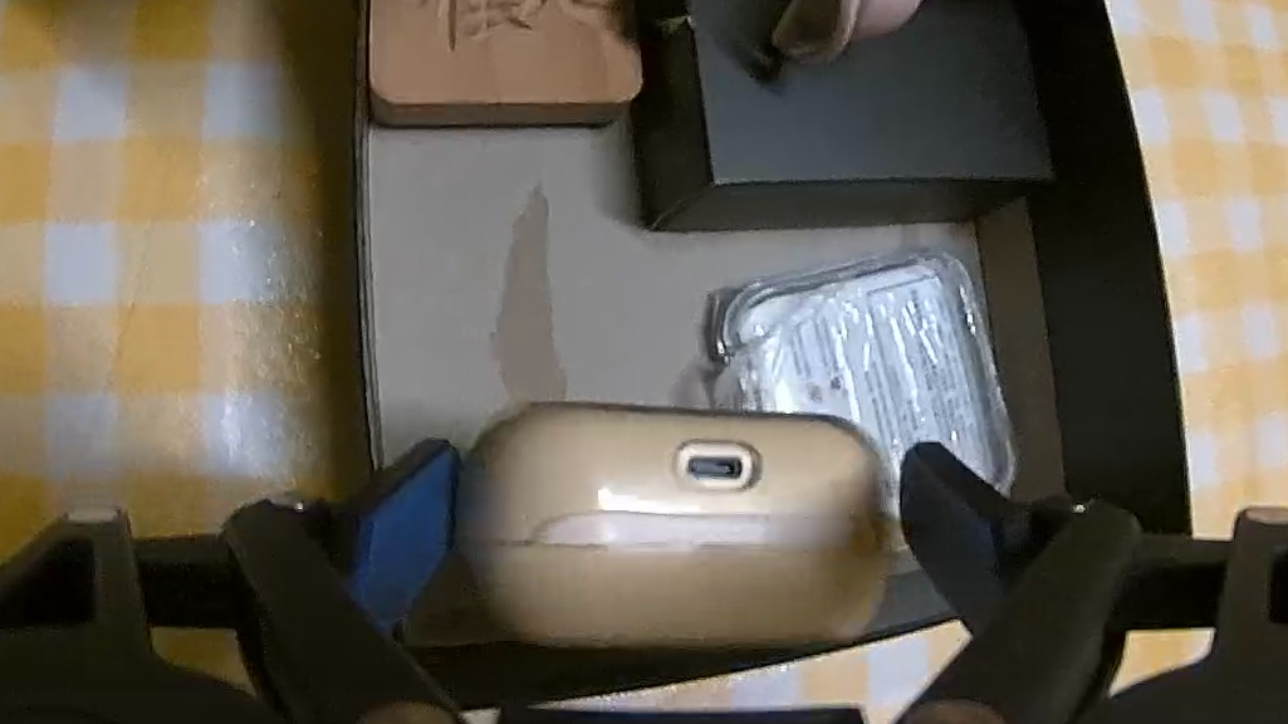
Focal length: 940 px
camera range to the smaller black box near (922,122):
217 millimeters
the beige earbud case end-to-end length:
58 millimeters
the beige earbud case distance to camera:
116 millimeters
